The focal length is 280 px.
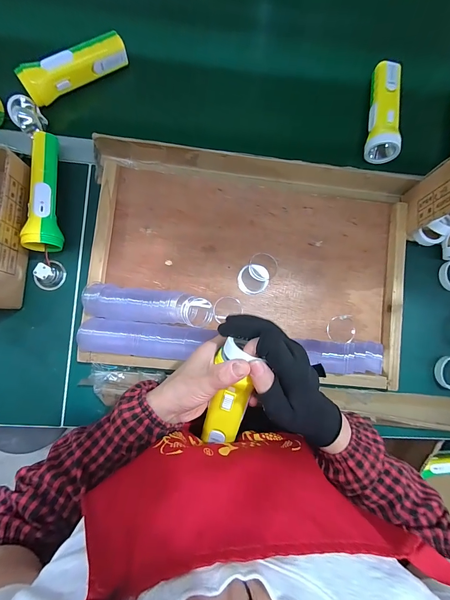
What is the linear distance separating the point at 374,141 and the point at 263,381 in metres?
0.448

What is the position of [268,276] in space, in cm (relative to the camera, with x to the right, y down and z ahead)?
(6.8, -3.7, 44.9)

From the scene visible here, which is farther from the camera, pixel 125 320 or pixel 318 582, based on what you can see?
pixel 125 320

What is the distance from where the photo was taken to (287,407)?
0.270 meters

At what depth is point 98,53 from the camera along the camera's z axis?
43.3cm

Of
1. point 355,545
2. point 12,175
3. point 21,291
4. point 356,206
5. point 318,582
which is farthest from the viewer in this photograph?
point 356,206

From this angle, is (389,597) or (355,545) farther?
(355,545)

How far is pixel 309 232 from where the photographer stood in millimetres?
462

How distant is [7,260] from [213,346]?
295mm

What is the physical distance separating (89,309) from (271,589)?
0.348m

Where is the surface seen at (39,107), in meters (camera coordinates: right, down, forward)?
(-0.288, -0.298, 0.439)

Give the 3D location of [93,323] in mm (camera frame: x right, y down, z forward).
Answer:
(-181, 33, 391)

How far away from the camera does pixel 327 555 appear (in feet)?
0.631

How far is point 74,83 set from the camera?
43.9 cm

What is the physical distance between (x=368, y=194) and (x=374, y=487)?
16.36 inches

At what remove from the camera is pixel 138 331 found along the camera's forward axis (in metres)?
0.407

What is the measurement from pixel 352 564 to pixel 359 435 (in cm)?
13.9

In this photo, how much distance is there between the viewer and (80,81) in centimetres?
44.2

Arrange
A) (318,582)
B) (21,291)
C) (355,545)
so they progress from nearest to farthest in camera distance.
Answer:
(318,582) → (355,545) → (21,291)

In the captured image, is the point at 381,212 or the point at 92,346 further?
the point at 381,212

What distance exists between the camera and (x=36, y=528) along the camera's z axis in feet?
0.880

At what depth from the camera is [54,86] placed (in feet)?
1.405

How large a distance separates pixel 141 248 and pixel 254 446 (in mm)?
315
